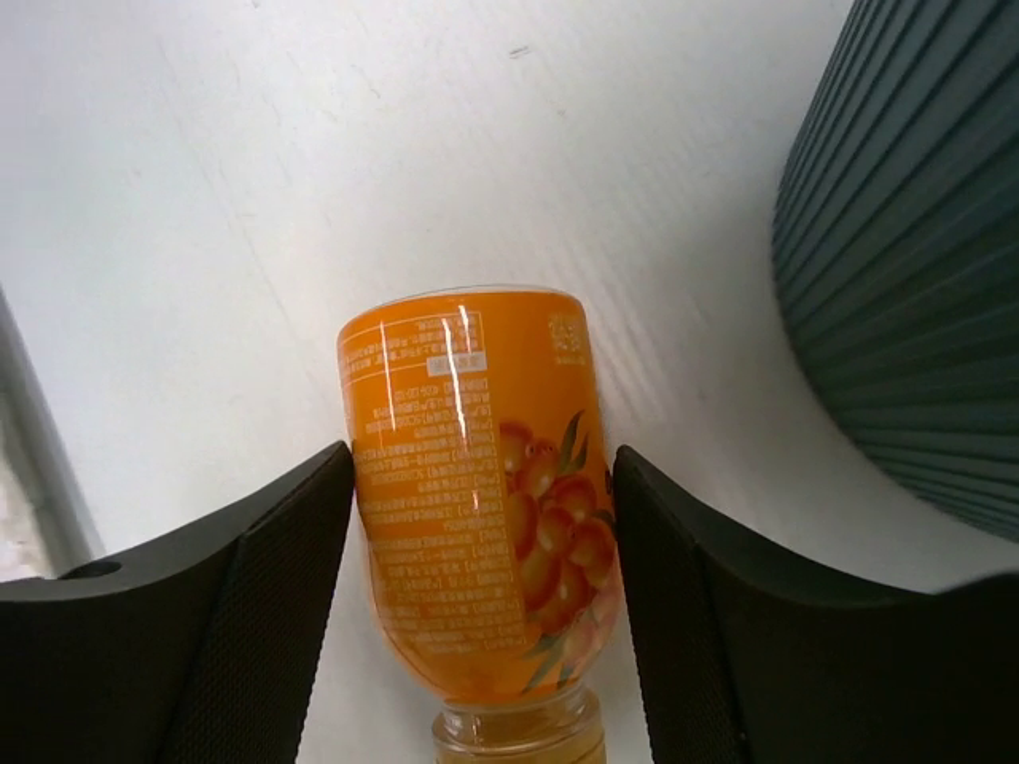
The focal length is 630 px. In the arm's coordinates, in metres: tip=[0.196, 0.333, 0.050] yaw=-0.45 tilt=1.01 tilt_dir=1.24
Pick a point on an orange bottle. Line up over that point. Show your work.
Orange bottle: at (486, 510)
Where the gripper would land: (483, 460)
Gap right in the picture ~ 0.007 m
Gap up in the picture ~ -0.009 m
Picture right, in the arm's axes = (cos(yaw), sin(yaw)) = (cos(-0.45), sin(-0.45)) = (0.900, -0.435)
Picture up, in the arm's axes = (-sin(yaw), cos(yaw)) = (0.435, 0.900)
Move = gap right * picture right + gap up * picture up = 0.007 * (0.900, -0.435) + (-0.009) * (0.435, 0.900) = (0.002, -0.011) m
Goal = tip + move = (0.196, 0.333) + (0.002, -0.011) = (0.198, 0.322) m
Length of the move = sqrt(0.002**2 + (-0.011)**2) = 0.011 m
Lined up already (within 0.02 m)? 0.011 < 0.02, so yes
